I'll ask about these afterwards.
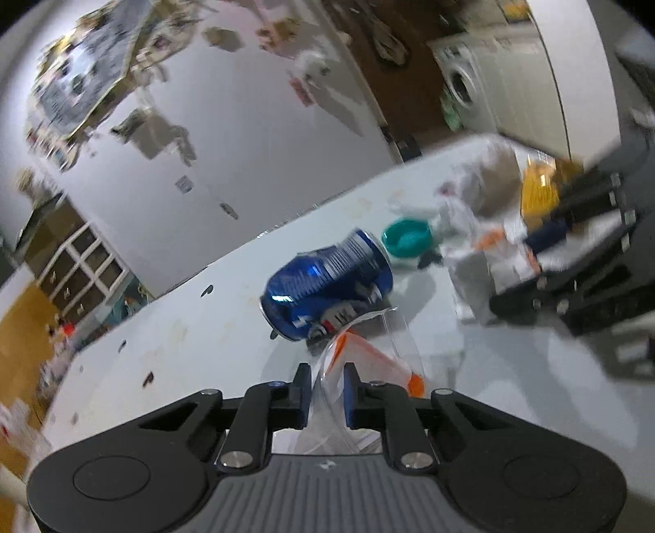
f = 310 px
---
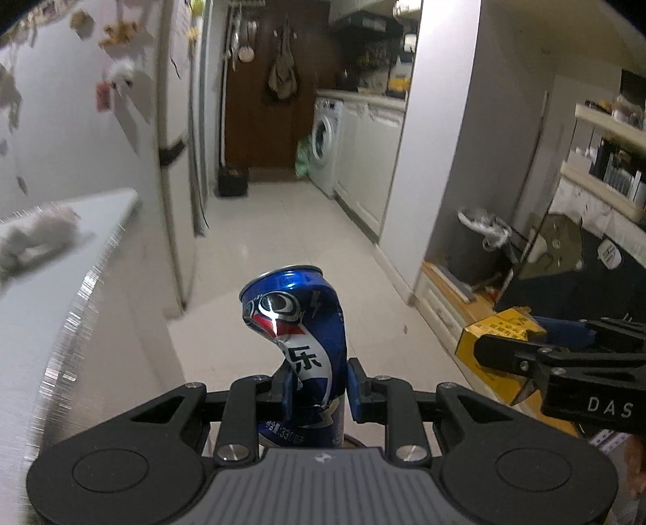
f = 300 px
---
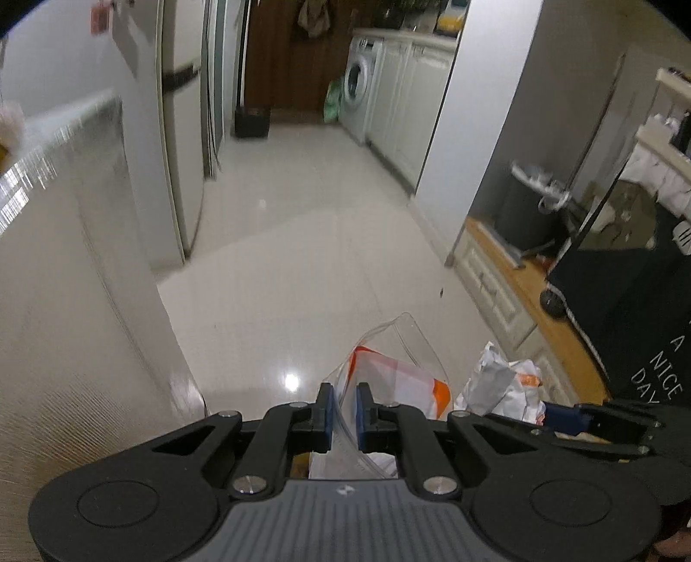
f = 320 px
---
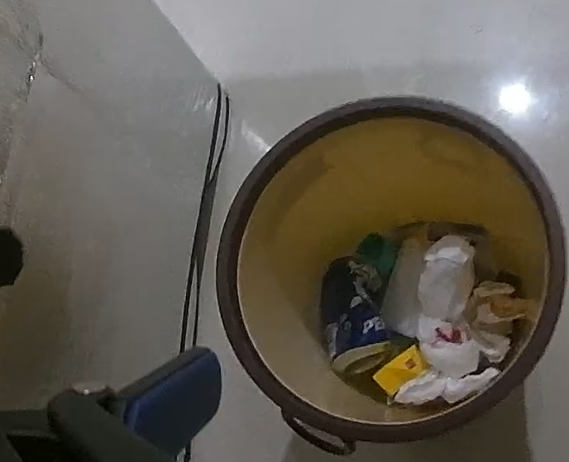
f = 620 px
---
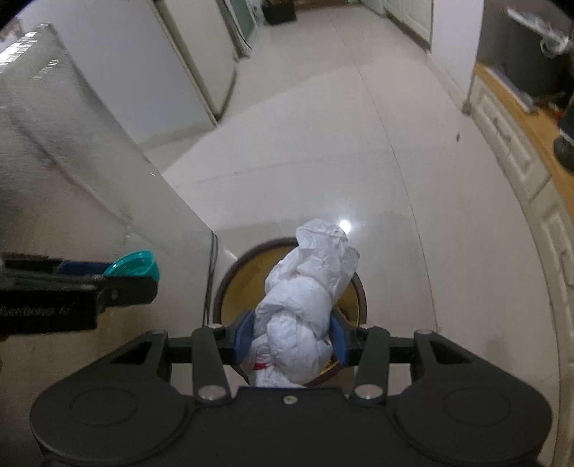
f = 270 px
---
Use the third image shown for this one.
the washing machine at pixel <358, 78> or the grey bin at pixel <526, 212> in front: The grey bin.
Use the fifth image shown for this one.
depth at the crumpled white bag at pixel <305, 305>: 0.127 metres.
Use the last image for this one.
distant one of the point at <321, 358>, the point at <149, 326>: The point at <149, 326>.
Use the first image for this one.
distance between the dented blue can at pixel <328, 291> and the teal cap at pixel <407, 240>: 0.114 metres.
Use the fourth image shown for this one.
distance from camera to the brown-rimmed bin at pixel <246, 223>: 0.473 metres.
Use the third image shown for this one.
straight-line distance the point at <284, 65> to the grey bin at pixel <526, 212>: 2.407 metres.
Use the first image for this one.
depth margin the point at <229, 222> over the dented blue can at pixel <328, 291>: 0.810 metres.
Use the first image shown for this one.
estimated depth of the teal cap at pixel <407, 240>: 0.293 metres.
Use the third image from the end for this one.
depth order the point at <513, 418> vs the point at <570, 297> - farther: The point at <570, 297>.
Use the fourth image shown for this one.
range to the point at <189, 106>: 0.715 metres.
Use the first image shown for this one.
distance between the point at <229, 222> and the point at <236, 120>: 0.371 metres.
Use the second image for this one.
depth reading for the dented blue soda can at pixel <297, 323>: 0.141 metres.
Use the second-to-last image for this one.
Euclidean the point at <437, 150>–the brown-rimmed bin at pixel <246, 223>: 0.162 metres.
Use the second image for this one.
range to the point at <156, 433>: 0.062 metres.
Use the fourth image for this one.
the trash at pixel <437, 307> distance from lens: 0.514 metres.
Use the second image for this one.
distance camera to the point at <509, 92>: 0.812 metres.
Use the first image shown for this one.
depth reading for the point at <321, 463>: 0.060 metres.
